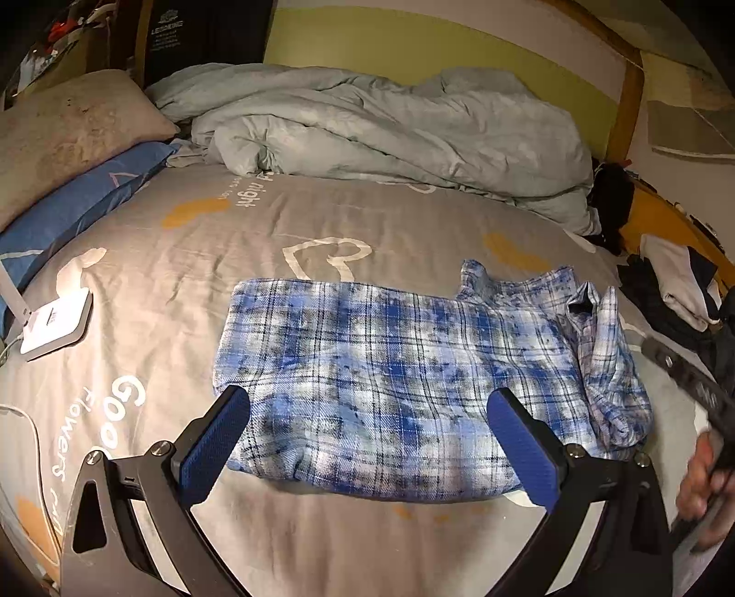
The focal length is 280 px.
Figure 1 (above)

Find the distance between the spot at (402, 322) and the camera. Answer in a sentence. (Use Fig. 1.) The camera is 0.243 metres from the spot at (402, 322).
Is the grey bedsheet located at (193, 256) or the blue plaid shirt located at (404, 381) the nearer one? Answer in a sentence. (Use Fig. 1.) That would be the blue plaid shirt.
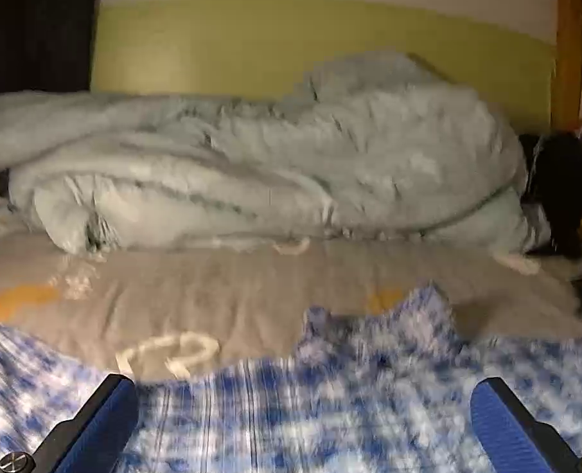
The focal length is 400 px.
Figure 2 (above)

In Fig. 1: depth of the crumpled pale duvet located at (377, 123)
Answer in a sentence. I'd estimate 0.521 metres.
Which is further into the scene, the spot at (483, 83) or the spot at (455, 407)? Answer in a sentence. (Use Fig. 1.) I think the spot at (483, 83).
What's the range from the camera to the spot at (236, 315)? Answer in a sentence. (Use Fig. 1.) I'd say 0.213 metres.
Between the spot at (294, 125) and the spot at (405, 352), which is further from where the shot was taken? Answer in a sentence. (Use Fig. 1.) The spot at (294, 125) lies farther out.
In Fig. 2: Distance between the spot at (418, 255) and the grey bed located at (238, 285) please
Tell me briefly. Roughly 0.334 metres.
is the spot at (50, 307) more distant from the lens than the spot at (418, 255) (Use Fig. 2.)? No.
